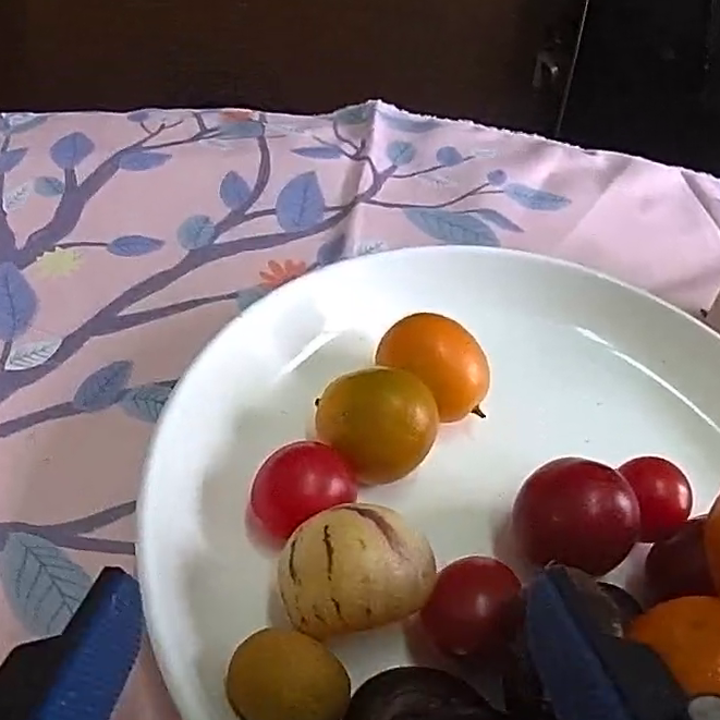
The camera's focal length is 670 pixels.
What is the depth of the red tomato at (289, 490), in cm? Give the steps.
Real size ≈ 3.1 cm
Edges: (250, 513), (343, 459)
Size in the image = sqrt((343 - 250)^2 + (513 - 459)^2) = 108 px
Depth = focal length * real size / size in the image = 670 * 3.1 / 108 = 19.2 cm
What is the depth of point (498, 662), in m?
0.158
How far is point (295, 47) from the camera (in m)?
0.868
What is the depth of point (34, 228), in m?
0.306
